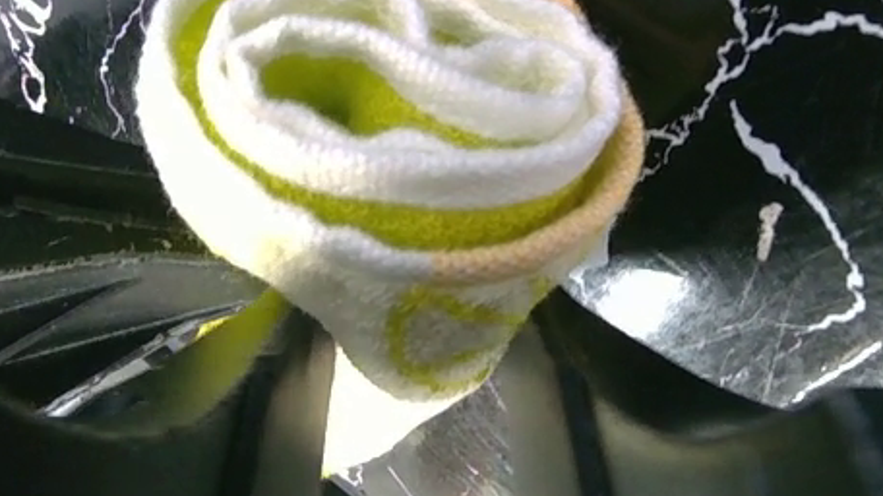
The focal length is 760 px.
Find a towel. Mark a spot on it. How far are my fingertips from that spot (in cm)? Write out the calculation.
Where the fingertips would meet: pixel (415, 260), depth ≈ 14.9 cm
Towel: pixel (397, 128), depth ≈ 8.8 cm
Ahead = object depth - fingertip depth = 8.8 - 14.9 = -6.1 cm
Right of the fingertips ≈ -0.1 cm
Down from the fingertips ≈ -2.3 cm
Distance = sqrt(ahead^2 + right^2 + down^2) = sqrt((-6.1)^2 + (-0.1)^2 + (-2.3)^2) = 6.5 cm
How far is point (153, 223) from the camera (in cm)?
15.2
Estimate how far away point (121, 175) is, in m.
0.143
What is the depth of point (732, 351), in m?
0.130
